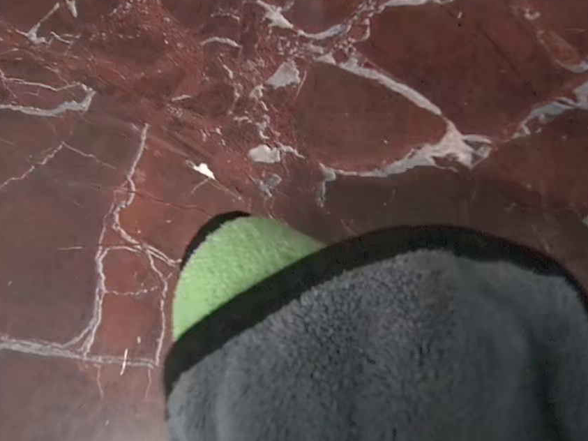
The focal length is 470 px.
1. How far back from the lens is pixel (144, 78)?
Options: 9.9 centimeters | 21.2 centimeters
21.2 centimeters
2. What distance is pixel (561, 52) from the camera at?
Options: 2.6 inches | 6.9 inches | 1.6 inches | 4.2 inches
6.9 inches
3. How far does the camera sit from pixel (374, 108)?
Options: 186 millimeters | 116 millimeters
186 millimeters
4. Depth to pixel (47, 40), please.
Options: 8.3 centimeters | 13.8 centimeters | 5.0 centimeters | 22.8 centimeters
22.8 centimeters
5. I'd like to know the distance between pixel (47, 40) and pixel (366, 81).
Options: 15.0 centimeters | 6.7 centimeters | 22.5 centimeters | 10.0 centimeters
15.0 centimeters
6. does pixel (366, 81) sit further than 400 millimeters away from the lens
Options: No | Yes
No
